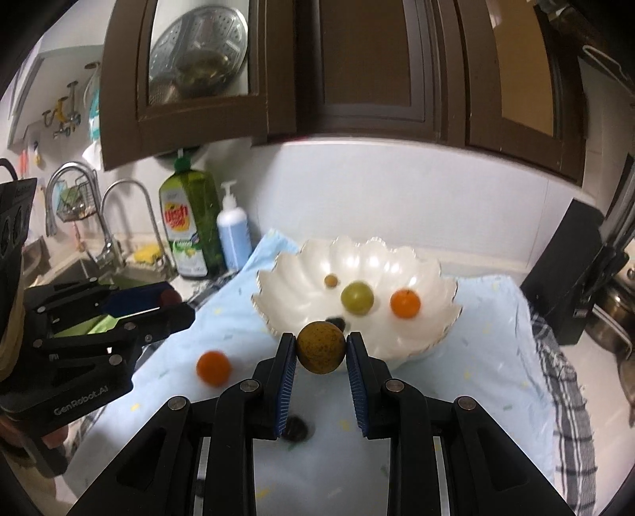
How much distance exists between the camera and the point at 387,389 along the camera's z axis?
0.075 metres

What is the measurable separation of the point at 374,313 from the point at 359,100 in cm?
46.4

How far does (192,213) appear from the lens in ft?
1.285

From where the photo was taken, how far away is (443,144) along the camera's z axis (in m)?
0.391

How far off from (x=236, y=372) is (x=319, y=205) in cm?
32.2

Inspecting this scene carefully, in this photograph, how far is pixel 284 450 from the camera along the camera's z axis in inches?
7.61

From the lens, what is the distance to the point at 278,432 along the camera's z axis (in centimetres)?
6.8

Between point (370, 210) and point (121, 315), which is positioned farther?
point (370, 210)

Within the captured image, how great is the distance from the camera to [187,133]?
27.7cm

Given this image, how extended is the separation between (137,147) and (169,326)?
0.932 ft

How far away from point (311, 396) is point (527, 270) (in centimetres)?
49.7

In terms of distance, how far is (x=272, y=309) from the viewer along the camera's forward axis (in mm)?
329

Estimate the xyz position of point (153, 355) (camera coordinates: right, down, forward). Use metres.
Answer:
(-0.246, 0.122, 0.284)

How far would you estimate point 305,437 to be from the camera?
19.9 centimetres

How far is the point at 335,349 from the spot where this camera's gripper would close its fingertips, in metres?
0.017

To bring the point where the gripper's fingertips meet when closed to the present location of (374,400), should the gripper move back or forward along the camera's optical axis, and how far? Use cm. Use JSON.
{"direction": "back", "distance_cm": 5.6}

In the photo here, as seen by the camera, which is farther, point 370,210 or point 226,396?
point 370,210

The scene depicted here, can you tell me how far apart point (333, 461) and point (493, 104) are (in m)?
0.623

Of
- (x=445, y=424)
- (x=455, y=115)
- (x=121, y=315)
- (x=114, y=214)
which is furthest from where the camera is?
(x=114, y=214)

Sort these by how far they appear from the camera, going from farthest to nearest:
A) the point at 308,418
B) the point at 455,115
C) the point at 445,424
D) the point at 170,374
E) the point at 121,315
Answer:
the point at 455,115
the point at 170,374
the point at 308,418
the point at 121,315
the point at 445,424

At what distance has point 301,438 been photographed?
196 millimetres

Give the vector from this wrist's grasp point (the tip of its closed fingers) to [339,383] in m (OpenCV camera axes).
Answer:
(0.021, 0.092, 0.136)

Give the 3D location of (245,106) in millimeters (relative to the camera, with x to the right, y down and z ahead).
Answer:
(-122, -270, 315)

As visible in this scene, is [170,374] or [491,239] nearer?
[170,374]

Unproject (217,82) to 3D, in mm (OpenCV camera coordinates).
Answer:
(-190, -349, 317)

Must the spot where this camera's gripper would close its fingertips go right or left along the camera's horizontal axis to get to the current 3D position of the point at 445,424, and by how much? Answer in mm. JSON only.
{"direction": "right", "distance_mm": 40}

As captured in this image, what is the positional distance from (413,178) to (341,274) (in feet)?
0.705
